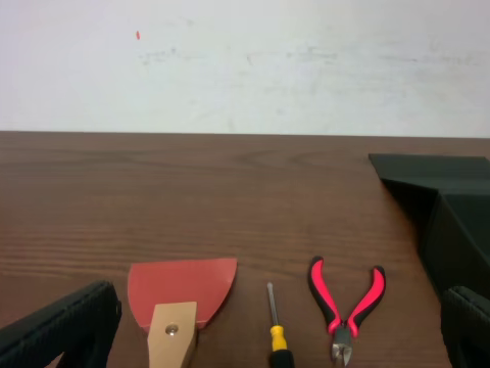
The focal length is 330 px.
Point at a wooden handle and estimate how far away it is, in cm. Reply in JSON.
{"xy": [172, 332], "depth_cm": 25.5}
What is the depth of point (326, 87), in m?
0.62
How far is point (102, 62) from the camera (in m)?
0.60
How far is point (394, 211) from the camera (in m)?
0.43
